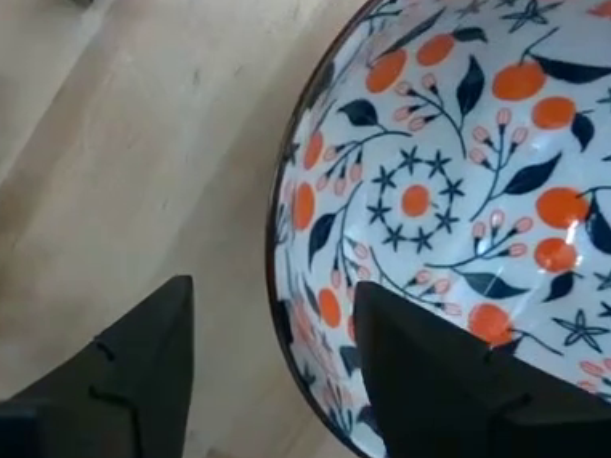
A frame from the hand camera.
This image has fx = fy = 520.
depth reading for point <64, 239> - 157mm
nearer the camera, point <186, 168> or point <398, 314> - point <398, 314>
lens-to-point <80, 44> distance - 149mm
range to point <207, 66> - 169mm
estimated depth of point <207, 111> - 172mm
sensor-to-point <138, 413> distance - 61mm
point <138, 413>–point <80, 44> distance - 129mm
